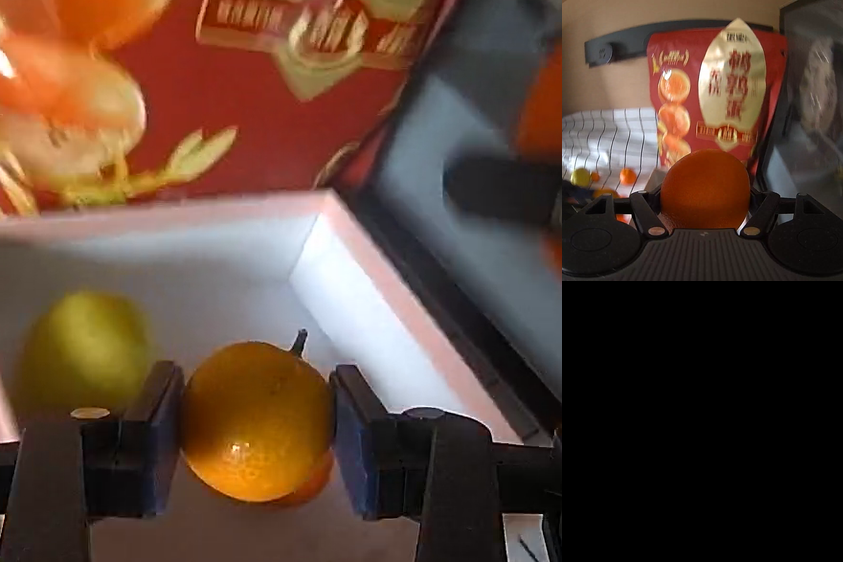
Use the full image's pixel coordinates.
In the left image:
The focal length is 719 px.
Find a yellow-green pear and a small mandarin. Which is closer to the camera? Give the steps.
Yellow-green pear: at (80, 349), depth ≈ 26.2 cm
Small mandarin: at (255, 421), depth ≈ 12.8 cm
Comparison: 12.8 < 26.2
Answer: small mandarin
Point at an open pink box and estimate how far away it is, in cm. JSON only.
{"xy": [344, 249], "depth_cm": 36.6}
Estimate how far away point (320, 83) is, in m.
0.321
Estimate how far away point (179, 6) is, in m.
0.276
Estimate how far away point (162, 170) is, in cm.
31.9
